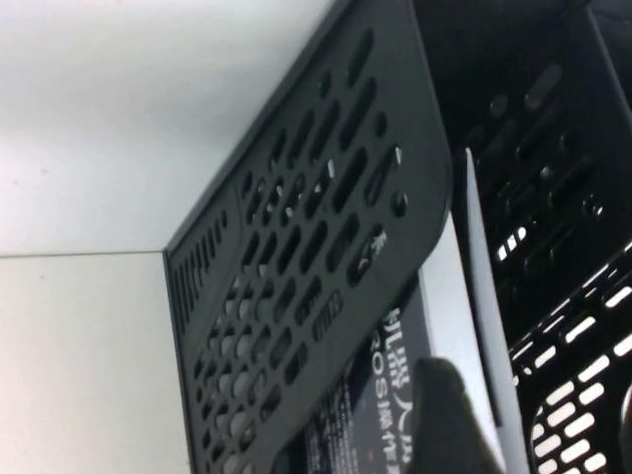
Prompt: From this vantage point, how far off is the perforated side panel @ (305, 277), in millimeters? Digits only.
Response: 232

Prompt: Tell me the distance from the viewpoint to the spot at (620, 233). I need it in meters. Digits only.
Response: 0.198

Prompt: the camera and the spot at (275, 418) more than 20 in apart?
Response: No.

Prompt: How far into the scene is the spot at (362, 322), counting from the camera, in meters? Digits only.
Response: 0.194

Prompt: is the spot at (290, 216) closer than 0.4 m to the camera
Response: Yes.

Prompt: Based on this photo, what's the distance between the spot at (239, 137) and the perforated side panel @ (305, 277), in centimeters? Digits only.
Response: 9.2

